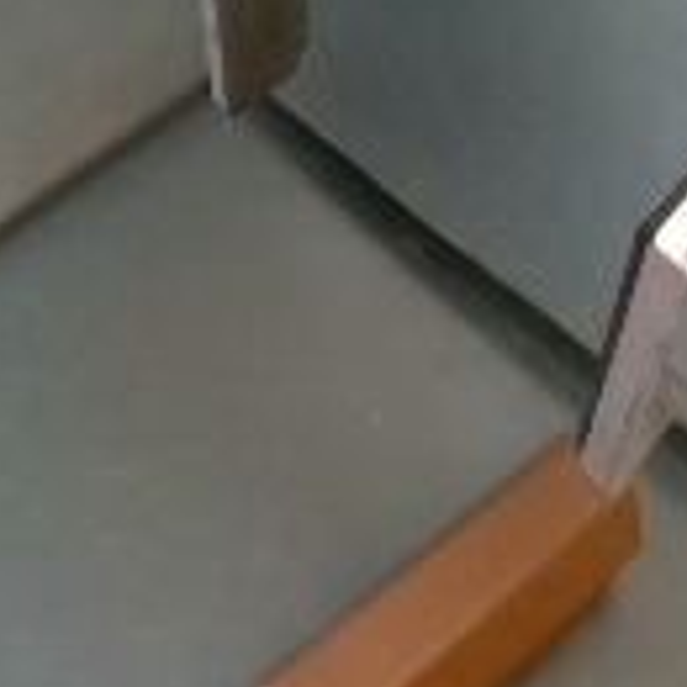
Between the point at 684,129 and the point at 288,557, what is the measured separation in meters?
0.15

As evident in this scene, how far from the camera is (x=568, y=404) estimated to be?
0.26m

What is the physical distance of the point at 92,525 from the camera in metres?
0.23

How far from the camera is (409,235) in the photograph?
297mm

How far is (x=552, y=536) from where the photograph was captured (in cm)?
19.8

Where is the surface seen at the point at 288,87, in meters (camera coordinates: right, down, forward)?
(-0.021, -0.073, 0.321)

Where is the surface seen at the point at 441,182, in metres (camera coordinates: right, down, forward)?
(0.034, -0.041, 0.285)

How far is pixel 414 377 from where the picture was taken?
0.26 meters

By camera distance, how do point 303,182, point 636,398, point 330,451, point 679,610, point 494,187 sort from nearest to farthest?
1. point 636,398
2. point 679,610
3. point 330,451
4. point 494,187
5. point 303,182

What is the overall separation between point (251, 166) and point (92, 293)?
7.1 cm

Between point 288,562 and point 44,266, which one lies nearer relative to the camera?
point 288,562

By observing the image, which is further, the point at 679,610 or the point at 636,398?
the point at 679,610

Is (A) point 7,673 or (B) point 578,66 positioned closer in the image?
(A) point 7,673

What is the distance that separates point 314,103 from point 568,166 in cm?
10.0

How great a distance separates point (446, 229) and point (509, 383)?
4.7 centimetres

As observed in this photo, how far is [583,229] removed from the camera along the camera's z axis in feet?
0.85

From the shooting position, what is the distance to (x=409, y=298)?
28.1 centimetres

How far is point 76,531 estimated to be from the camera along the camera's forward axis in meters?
0.23

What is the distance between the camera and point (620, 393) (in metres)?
0.12

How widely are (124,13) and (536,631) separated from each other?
22.5 cm

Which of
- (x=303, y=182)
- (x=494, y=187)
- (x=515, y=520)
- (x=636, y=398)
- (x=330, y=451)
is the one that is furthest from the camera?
(x=303, y=182)

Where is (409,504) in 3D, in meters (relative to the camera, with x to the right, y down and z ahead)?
(0.019, 0.035, 0.237)

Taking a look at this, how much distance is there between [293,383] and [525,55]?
0.11m
